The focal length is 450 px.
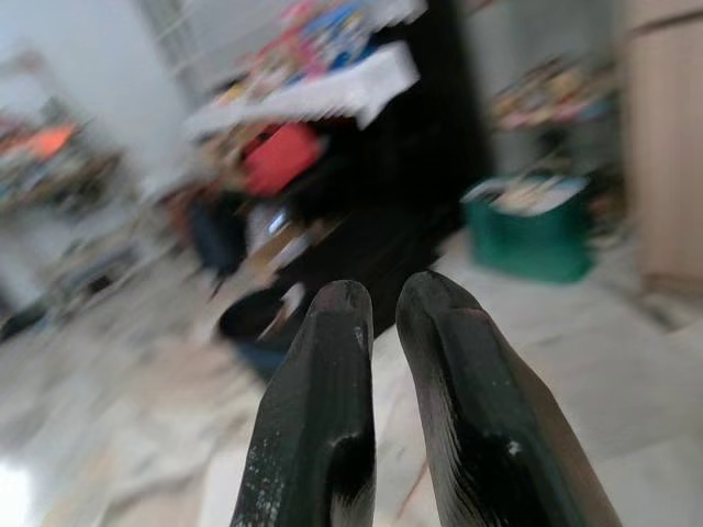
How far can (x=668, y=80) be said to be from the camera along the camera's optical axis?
888mm

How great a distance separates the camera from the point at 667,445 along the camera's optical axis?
33.86 inches

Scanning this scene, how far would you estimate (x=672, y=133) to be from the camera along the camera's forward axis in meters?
0.919

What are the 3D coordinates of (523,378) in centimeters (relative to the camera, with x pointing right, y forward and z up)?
(2.5, 6.5, -1.6)

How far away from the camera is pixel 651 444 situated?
2.854 feet

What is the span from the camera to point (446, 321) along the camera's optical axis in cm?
7.3

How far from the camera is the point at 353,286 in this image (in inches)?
3.80

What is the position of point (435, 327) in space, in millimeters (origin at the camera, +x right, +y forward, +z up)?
(13, 74, -10)

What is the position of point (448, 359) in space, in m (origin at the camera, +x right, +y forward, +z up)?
(0.014, 0.067, -0.014)

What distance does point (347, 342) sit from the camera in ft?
0.234

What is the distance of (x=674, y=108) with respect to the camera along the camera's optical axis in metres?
0.900

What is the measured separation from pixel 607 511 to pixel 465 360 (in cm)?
2.7

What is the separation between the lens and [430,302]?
82 millimetres

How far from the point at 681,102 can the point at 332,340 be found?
1.105m
